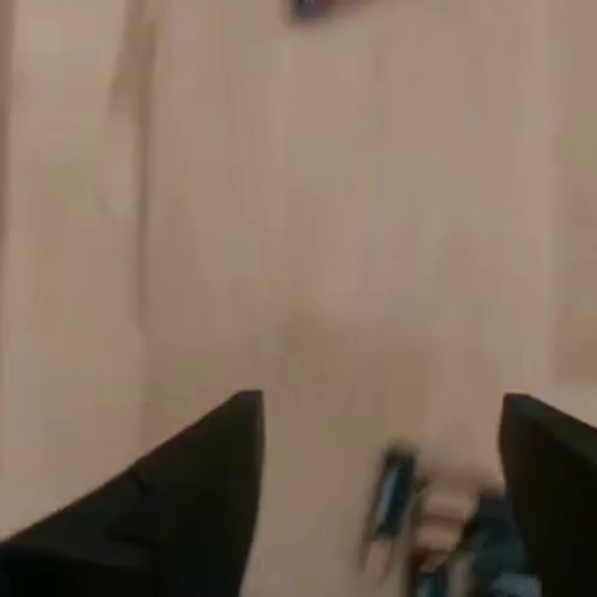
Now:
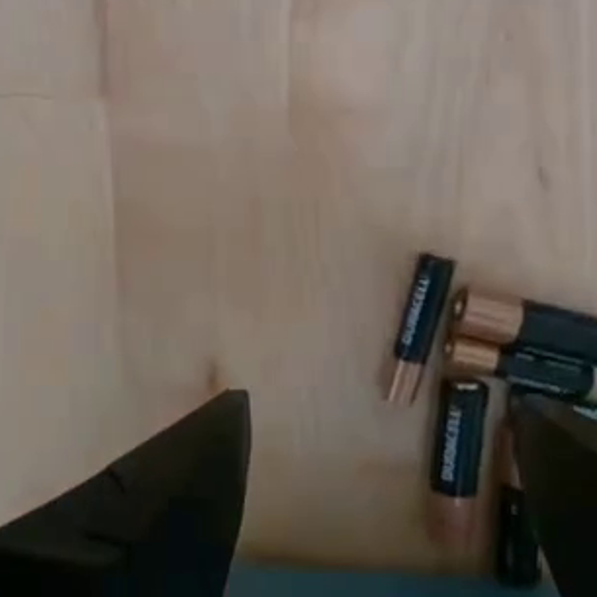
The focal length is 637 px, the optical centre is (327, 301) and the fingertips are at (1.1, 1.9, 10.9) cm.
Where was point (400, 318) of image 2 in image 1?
[373, 500]
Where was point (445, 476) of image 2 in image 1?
out of view
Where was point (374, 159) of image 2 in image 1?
[351, 365]
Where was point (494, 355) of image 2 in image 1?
[456, 531]
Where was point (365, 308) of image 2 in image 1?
[342, 493]
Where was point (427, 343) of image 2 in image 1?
[397, 524]
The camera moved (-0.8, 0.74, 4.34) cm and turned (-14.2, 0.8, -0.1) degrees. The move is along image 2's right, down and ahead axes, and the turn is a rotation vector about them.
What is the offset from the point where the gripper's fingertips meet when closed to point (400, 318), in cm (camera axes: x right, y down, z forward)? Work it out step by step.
Match in image 1: (373, 500)
Lens distortion: small
Without the rotation = (373, 500) rotated by (14.2, -0.8, 0.1) degrees = (362, 336)
Shift in x = 362 - 400 = -38 px
Pixels from centre = 362 - 327 = 35 px
Depth = (focal length * move right - pixels from centre * move ahead) / shift = (637 * (-0.8) - 35 * 4.34) / (-38) = (-509.6 - 151.9) / (-38) = -661.5 / (-38) = 17.4 cm
Right of the camera = (x - centre x) * depth / focal length = (400 - 327) * 17.4 / 637 = 2.0 cm
Down from the camera = (y - centre y) * depth / focal length = (318 - 301) * 17.4 / 637 = 0.5 cm
From the fingertips = (right, down, depth) - fingertips = (2.0, 0.5, 17.4) - (1.1, 1.9, 10.9) = (0.9, -1.4, 6.5) cm
Between the fingers? no
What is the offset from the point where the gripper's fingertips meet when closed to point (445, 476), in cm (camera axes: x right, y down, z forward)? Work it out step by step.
Match in image 1: out of view, so can't triangulate
Estimated depth ~ 18.3 cm
Right of the camera = (x - centre x) * depth / focal length = (445 - 327) * 18.3 / 637 = 3.4 cm
Down from the camera = (y - centre y) * depth / focal length = (476 - 301) * 18.3 / 637 = 5.0 cm
From the fingertips = (right, down, depth) - fingertips = (3.4, 5.0, 18.3) - (1.1, 1.9, 10.9) = (2.3, 3.1, 7.4) cm
Between the fingers? no
